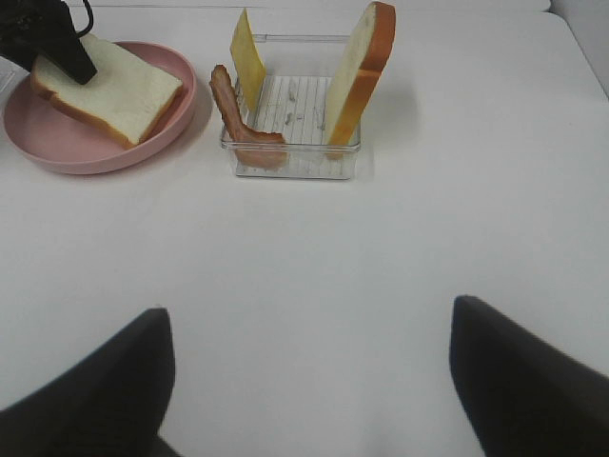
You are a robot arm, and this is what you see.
Query: Does point [253, 425] or point [108, 323] sit farther from the camera?
Result: Point [108, 323]
Query: Does point [371, 64] or point [100, 34] sit farther from the camera?
Result: Point [100, 34]
Query: Does point [285, 352] or point [226, 91] sit farther from the camera?
Result: Point [226, 91]
